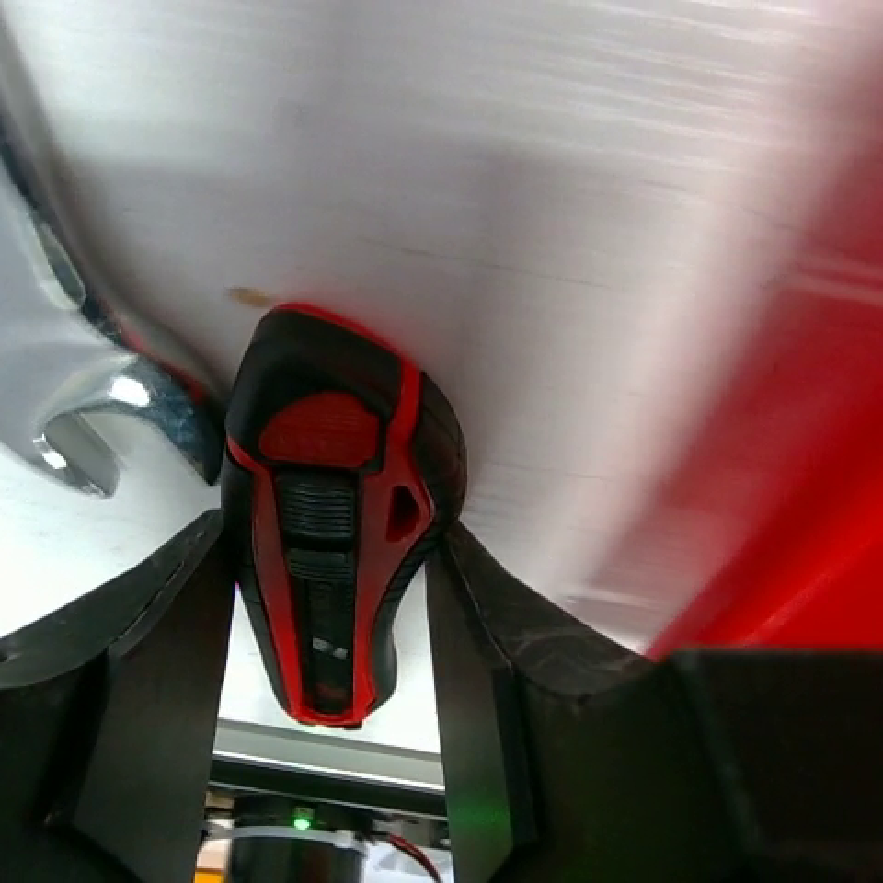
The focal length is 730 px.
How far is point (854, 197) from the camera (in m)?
0.083
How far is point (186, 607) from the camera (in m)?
0.100
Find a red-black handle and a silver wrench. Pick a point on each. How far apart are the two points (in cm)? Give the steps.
Red-black handle: pixel (344, 458), depth ≈ 11.0 cm
Silver wrench: pixel (50, 363), depth ≈ 11.1 cm
Gap in the image plane ≈ 4.8 cm
Depth gap = 11.1 - 11.0 = 0.1 cm
Distance = √(gap in the image plane² + depth gap²) = √(4.8² + 0.1²) = 4.8 cm
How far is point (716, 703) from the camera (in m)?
0.032
